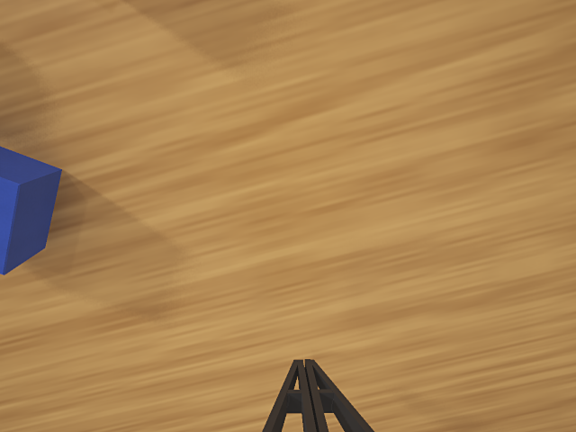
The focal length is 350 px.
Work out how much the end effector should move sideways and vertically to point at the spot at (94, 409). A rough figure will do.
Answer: The move is 10 centimetres left and 4 centimetres down.
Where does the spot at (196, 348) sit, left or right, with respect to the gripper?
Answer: Left, no doubt.
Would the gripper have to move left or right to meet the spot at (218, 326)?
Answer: The answer is left.
